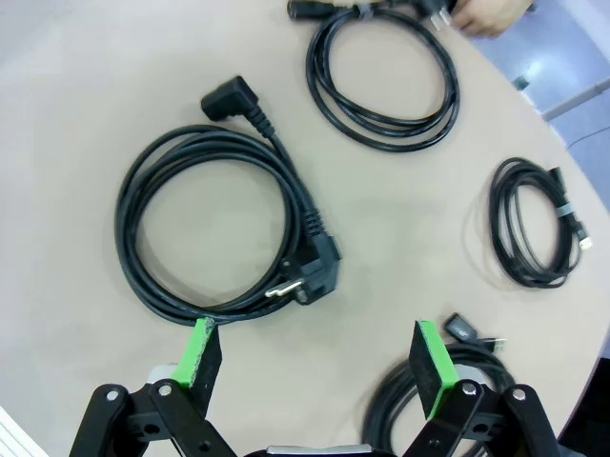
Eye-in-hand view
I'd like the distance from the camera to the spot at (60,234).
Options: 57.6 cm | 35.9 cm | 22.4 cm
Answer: 22.4 cm
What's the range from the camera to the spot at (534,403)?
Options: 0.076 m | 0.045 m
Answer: 0.076 m
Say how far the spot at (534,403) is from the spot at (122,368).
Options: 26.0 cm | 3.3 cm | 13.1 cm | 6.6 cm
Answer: 26.0 cm
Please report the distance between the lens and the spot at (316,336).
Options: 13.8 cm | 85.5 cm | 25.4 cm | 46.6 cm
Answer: 25.4 cm
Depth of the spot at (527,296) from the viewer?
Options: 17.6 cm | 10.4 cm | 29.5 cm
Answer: 29.5 cm
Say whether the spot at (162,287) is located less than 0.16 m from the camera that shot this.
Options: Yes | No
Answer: No
